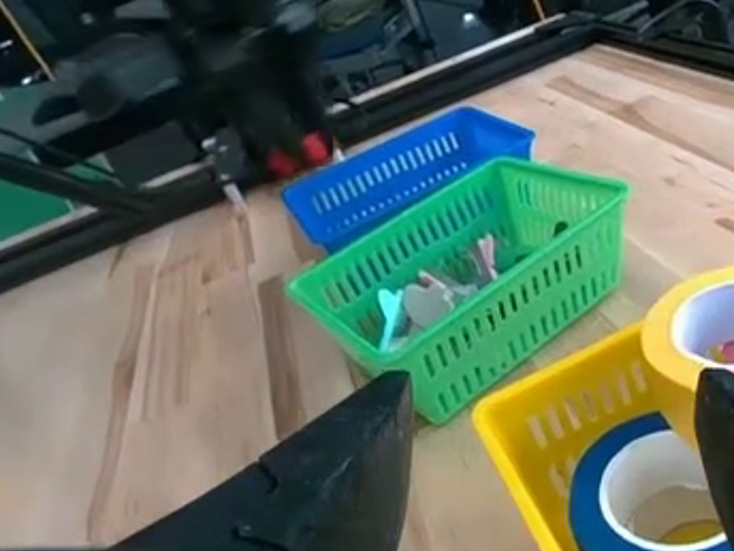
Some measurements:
The distance from the camera to the surface at <572, 206> comes out to 36.4 cm.
The camera is separated from the surface at <56, 509> by 39.1 cm.
Depth-wise, of the surface at <404, 541> and the surface at <406, 248>, the nearer is the surface at <404, 541>.
The distance from the camera to the surface at <163, 308> is 56.0 cm.
Seen from the camera, the surface at <630, 122> lies at a depth of 52.3 cm.
A string stretched from the surface at <572, 206> to the surface at <632, 65> would measure 34.7 cm.
